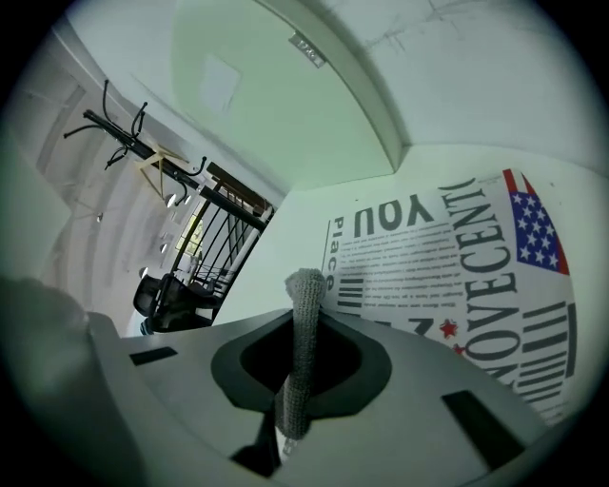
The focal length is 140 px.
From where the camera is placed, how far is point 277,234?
29.2 centimetres

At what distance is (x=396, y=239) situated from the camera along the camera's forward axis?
0.297 feet

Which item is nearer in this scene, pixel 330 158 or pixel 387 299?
pixel 387 299

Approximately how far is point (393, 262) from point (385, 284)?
0.016 metres

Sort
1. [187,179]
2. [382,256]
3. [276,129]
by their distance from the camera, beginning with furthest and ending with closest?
[187,179], [276,129], [382,256]

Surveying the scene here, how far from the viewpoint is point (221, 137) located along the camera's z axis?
0.467 meters

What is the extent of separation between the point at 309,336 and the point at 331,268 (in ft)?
0.182

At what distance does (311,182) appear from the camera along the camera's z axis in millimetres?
266

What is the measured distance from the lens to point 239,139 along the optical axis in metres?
0.223

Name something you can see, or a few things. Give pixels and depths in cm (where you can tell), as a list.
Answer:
- cloth (302, 357): 8.0 cm
- book (446, 256)

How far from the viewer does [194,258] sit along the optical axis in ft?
5.884

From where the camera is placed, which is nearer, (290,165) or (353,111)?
(353,111)

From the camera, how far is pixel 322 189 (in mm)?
259

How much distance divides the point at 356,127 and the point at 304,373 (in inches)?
8.61

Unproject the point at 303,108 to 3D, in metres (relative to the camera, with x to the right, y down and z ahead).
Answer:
(-0.002, -0.144, 0.126)

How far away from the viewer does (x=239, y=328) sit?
6.9 centimetres

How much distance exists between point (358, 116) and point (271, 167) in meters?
0.217

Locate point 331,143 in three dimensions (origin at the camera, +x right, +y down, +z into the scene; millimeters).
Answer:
(33, -121, 158)
